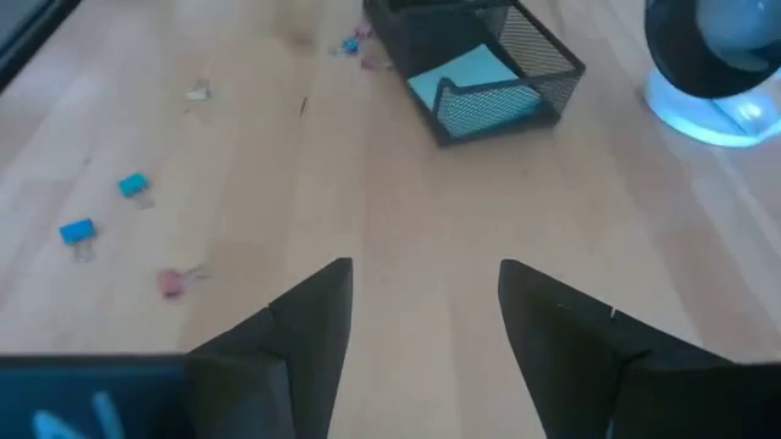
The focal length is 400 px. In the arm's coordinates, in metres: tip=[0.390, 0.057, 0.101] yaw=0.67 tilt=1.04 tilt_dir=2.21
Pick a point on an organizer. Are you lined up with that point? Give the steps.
Organizer: pixel (480, 55)
Where the gripper would land, going straight down: (399, 395)
Error right in the picture ≈ 0.072 m
Error up in the picture ≈ 0.270 m
Picture right, in the arm's axes = (cos(yaw), sin(yaw)) = (cos(0.67), sin(0.67)) = (0.784, 0.621)
Picture up, in the arm's axes = (-sin(yaw), cos(yaw)) = (-0.621, 0.784)
Move = error right × picture right + error up × picture up = 0.072 × (0.784, 0.621) + 0.270 × (-0.621, 0.784) = (-0.111, 0.256) m
Goal = tip + move = (0.390, 0.057) + (-0.111, 0.256) = (0.279, 0.313) m
Distance to move = √((-0.111)² + 0.256²) = 0.279 m
Lined up (within 0.02 m)? 0.279 ≥ 0.02, so no
